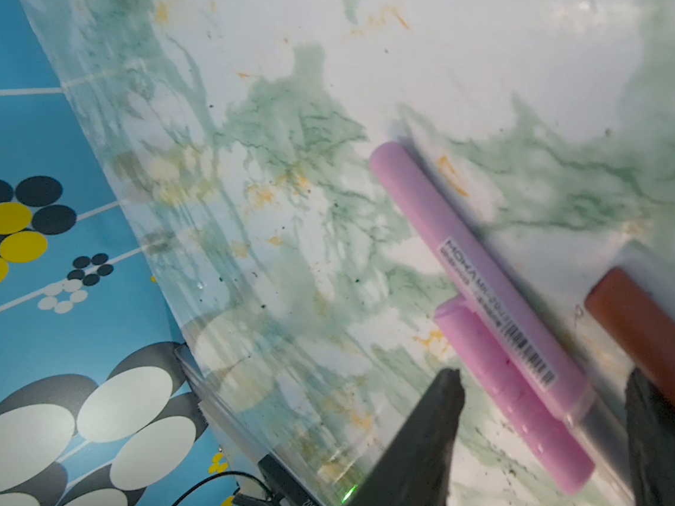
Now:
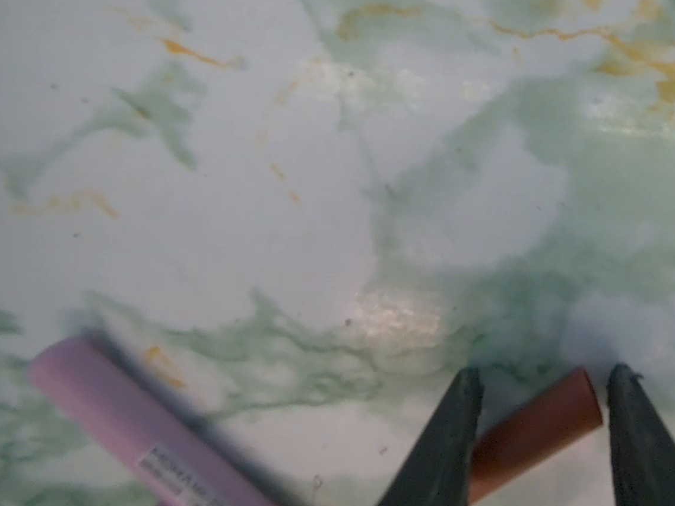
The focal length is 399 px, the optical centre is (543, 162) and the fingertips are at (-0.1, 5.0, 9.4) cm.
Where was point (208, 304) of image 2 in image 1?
[479, 113]
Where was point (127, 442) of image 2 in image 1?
[431, 233]
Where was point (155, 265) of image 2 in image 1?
[437, 75]
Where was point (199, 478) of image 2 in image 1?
[481, 275]
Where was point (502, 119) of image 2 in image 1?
out of view
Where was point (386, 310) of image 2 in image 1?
[654, 118]
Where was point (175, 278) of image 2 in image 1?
[452, 87]
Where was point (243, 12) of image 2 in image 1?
out of view
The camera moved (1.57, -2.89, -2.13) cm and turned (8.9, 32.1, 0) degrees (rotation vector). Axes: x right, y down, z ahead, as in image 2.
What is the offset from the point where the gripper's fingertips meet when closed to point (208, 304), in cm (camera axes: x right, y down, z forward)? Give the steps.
Same point in image 1: (479, 113)
Lens distortion: small
Without the rotation = (479, 113) rotated by (-8.9, -32.1, 0) degrees = (195, 172)
Disparity in y = 172 − 304 = -132 px
Pixels from centre = 172 − 162 = 10 px
Depth = (focal length × move down − pixels from centre × move ahead) / disparity = (399 × (-2.89) − 10 × (-2.13)) / (-132) = (-1153.11 − (-21.3)) / (-132) = -1131.81 / (-132) = 8.6 cm
Right of the camera ≈ -7.3 cm
Down from the camera ≈ 2.9 cm
Offset = (right, down, depth) − fingertips = (-7.3, 2.9, 8.6) − (-0.1, 5.0, 9.4) = (-7.2, -2.1, -0.8) cm
Is that point where the fingertips would close? no
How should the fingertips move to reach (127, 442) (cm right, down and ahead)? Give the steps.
Same point in image 1: (431, 233)
Lens distortion: small, but non-square pixels can throw off triangulation
Depth ≈ 9.1 cm
Right of the camera ≈ -9.5 cm
Down from the camera ≈ 6.0 cm
Offset = (right, down, depth) − fingertips = (-9.5, 6.0, 9.1) − (-0.1, 5.0, 9.4) = (-9.4, 1.0, -0.3) cm
Is that point where the fingertips would close? no
